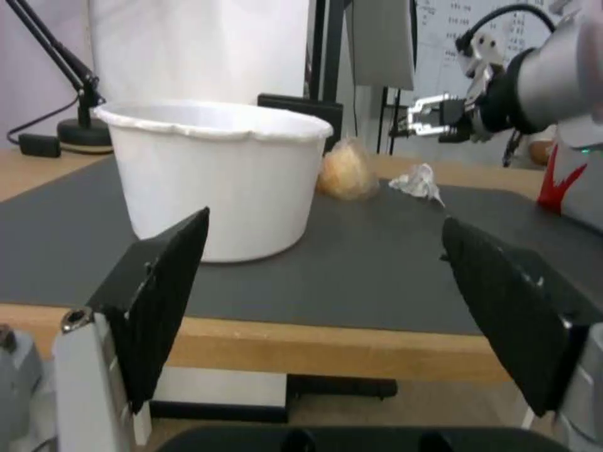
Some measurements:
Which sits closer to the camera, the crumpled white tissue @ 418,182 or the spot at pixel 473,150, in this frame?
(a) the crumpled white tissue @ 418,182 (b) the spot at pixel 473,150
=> (a) the crumpled white tissue @ 418,182
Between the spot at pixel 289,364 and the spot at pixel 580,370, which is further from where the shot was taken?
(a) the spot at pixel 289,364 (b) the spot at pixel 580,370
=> (a) the spot at pixel 289,364
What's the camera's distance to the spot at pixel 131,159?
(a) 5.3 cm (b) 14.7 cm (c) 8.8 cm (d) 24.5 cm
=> (d) 24.5 cm
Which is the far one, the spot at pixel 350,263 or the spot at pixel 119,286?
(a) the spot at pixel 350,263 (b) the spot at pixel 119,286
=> (a) the spot at pixel 350,263
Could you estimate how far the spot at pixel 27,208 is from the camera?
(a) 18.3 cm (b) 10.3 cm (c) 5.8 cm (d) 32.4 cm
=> (d) 32.4 cm
